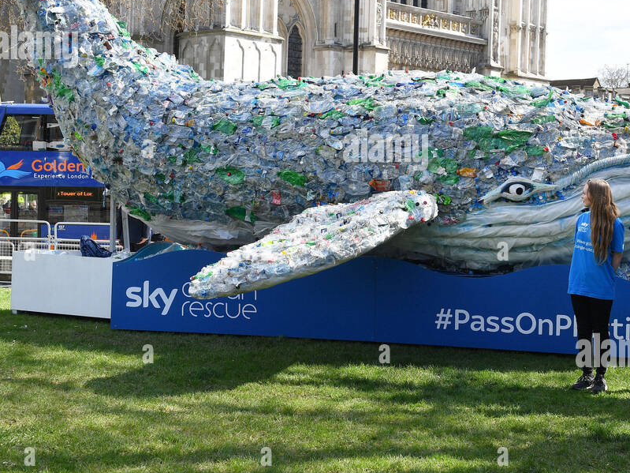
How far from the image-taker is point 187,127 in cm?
997

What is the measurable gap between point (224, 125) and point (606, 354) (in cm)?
466

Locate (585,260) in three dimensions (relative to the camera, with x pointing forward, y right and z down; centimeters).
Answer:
(797, 245, 22)

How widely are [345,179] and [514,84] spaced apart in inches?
85.1

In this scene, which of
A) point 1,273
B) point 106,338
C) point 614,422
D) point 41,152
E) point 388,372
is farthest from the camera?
point 41,152

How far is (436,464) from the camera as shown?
6.06 meters

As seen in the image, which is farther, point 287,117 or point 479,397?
point 287,117

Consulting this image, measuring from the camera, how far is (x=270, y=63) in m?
37.2

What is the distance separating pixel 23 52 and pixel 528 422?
720 inches

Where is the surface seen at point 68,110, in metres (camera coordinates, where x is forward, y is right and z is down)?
(10.83, -2.92, -1.50)

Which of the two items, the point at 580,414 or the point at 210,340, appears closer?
the point at 580,414

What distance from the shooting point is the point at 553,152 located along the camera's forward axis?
9.07m

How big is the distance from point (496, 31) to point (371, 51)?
32.4 feet

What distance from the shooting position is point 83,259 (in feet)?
37.9

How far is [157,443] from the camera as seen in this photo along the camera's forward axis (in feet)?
21.6

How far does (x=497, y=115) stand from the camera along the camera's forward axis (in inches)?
361

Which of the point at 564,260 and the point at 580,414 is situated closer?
the point at 580,414

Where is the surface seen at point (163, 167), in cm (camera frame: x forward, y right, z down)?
(1010, -168, -78)

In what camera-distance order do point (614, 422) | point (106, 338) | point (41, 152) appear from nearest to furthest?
1. point (614, 422)
2. point (106, 338)
3. point (41, 152)

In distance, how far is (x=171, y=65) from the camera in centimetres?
1099

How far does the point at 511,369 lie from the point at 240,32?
29.0 metres

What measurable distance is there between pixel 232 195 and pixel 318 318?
5.56 ft

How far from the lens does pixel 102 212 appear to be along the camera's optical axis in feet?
76.7
